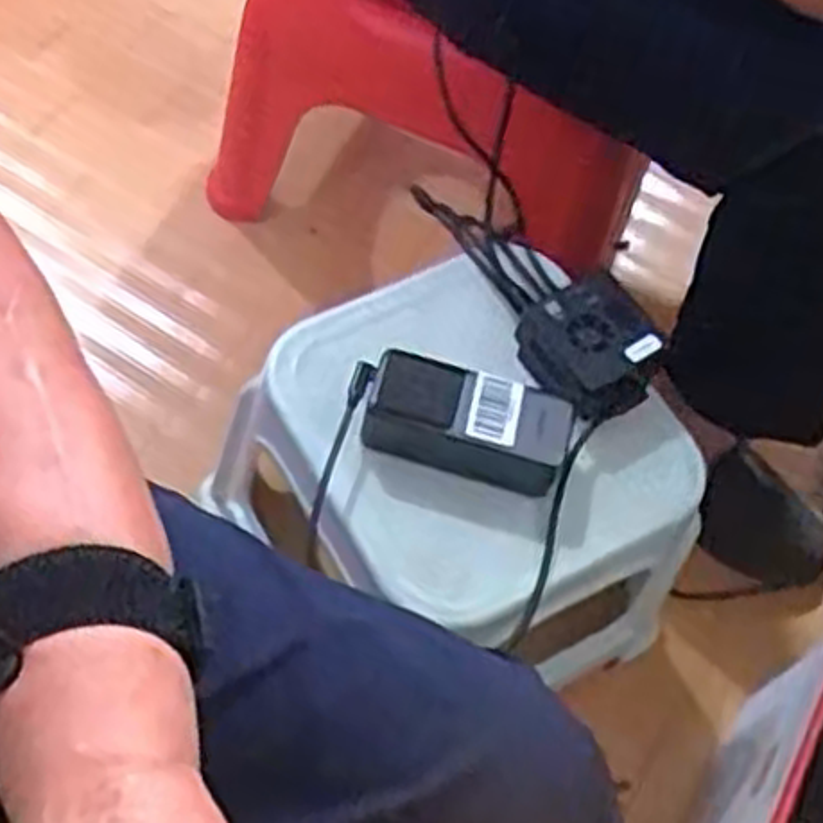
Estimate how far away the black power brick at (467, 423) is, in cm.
78.7
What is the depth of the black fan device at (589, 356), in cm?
81.5
